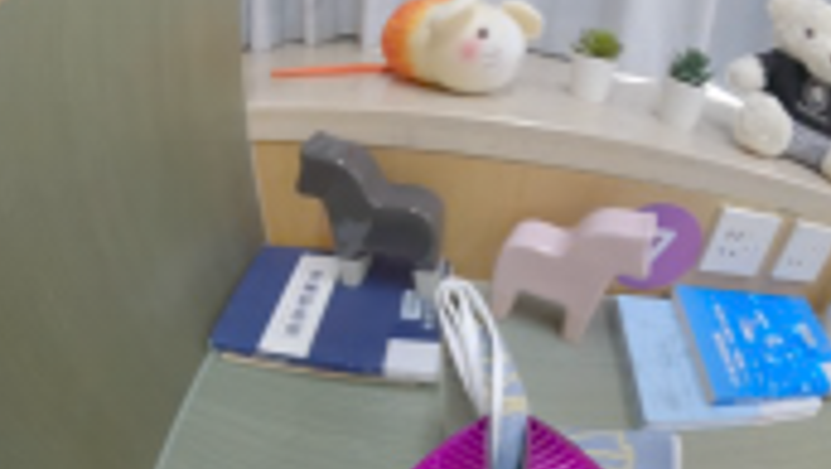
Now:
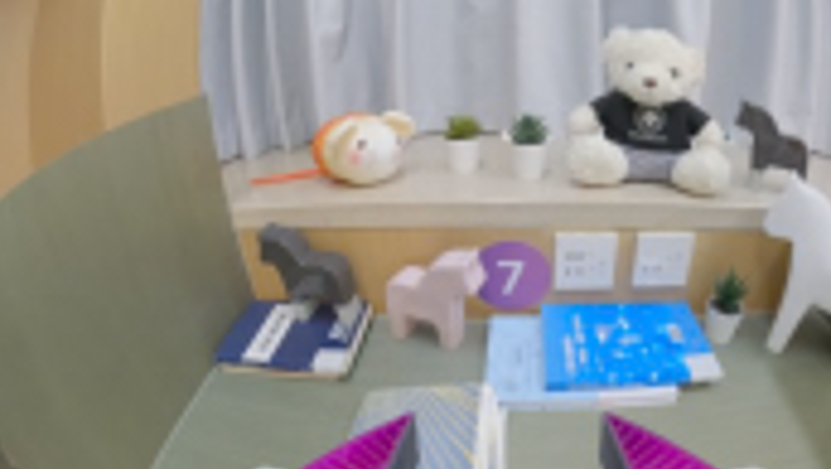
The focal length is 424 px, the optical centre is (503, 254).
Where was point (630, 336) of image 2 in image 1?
[773, 336]
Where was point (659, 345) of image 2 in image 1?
[799, 349]
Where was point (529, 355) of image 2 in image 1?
[677, 354]
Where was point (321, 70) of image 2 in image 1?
out of view
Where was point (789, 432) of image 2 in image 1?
out of view
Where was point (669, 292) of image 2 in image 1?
[797, 287]
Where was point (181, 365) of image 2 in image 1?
[163, 360]
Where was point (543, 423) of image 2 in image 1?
[709, 446]
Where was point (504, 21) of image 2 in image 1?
out of view
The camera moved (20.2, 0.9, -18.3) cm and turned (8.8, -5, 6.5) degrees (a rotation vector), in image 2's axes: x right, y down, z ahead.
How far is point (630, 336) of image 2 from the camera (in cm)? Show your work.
Same point in image 1: (773, 336)
Lens distortion: too large to triangulate
Depth: about 57.0 cm
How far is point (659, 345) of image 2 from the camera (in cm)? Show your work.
Same point in image 1: (799, 349)
Lens distortion: too large to triangulate
Depth: about 54.8 cm
